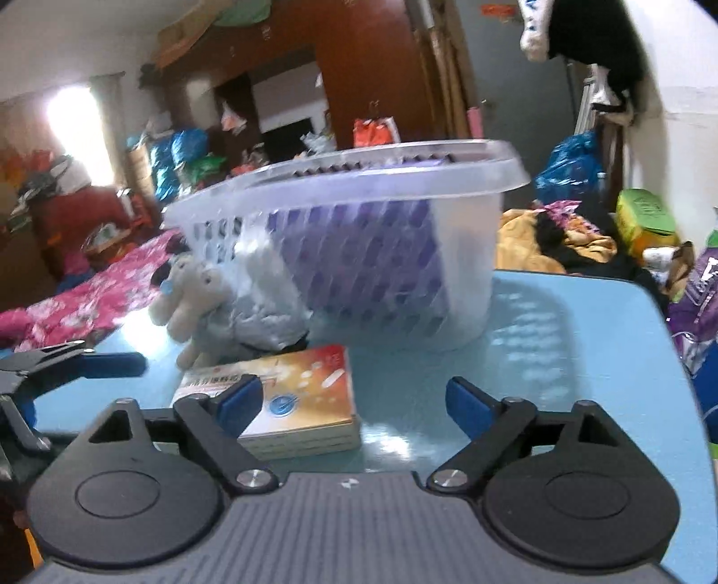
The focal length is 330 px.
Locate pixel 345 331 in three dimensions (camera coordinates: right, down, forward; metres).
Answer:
(-0.008, 0.022, 0.245)

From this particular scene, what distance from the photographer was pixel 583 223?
0.875 metres

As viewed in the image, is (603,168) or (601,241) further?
(603,168)

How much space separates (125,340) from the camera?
1.096 ft

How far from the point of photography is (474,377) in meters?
0.197

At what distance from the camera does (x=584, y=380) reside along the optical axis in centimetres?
17.0

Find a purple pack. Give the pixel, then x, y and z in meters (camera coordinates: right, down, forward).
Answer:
(359, 260), at (0.002, -0.025, 0.202)

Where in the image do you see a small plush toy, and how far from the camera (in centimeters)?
[193,305], 21.6 centimeters

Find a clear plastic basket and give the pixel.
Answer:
(476,252)

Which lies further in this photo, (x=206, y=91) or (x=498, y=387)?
(x=206, y=91)

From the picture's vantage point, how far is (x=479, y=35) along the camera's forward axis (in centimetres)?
173.0

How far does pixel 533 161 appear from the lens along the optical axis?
2.101 metres

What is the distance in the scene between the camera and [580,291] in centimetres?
24.9

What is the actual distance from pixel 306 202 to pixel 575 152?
5.217 ft

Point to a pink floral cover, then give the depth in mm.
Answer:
(89,296), 1154 mm

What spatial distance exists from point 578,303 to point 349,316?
191 millimetres

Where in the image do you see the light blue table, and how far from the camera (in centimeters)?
(561,341), 20.4 centimeters

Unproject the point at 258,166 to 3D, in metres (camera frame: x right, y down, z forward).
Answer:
(-0.907, -1.249, 2.823)

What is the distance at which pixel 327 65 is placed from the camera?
2027 mm

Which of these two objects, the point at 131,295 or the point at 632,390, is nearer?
the point at 632,390

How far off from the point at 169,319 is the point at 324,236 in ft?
0.422

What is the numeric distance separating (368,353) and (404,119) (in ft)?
7.417
